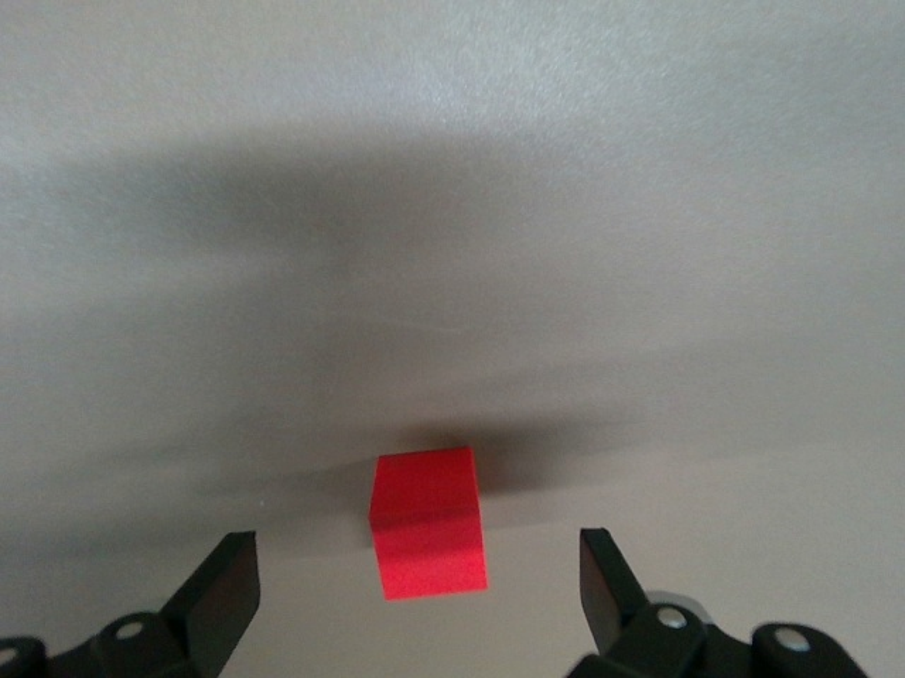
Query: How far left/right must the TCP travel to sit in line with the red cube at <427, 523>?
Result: right: 0.2 cm
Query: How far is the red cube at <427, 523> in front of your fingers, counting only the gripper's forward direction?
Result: 0.9 cm
